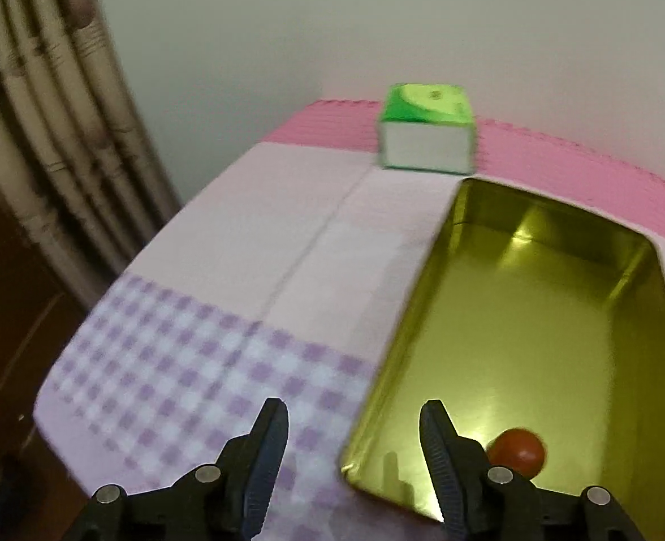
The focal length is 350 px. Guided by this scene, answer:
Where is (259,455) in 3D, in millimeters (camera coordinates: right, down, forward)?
(-20, 48, 82)

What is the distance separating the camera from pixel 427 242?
0.280 metres

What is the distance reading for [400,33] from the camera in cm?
40.7

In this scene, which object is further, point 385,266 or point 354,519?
point 385,266

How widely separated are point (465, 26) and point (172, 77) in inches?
23.89

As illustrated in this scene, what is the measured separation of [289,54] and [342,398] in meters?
0.545

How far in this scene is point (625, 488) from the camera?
12.2 centimetres

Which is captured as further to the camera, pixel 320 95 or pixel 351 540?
pixel 320 95

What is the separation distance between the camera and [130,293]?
29.3cm

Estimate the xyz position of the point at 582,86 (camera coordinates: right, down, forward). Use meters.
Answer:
(0.319, -0.259, 0.326)

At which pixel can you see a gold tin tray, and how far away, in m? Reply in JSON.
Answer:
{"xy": [520, 330], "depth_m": 0.211}

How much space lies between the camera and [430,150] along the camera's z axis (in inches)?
13.15

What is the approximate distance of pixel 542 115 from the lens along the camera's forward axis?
38.8 centimetres

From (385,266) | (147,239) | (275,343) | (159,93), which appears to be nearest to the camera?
(275,343)

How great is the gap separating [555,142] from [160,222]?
989 mm

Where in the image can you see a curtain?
[39, 132]

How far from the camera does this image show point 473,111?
44.2cm

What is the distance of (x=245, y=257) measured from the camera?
11.72 inches

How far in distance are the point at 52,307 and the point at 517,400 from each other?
1.120 meters
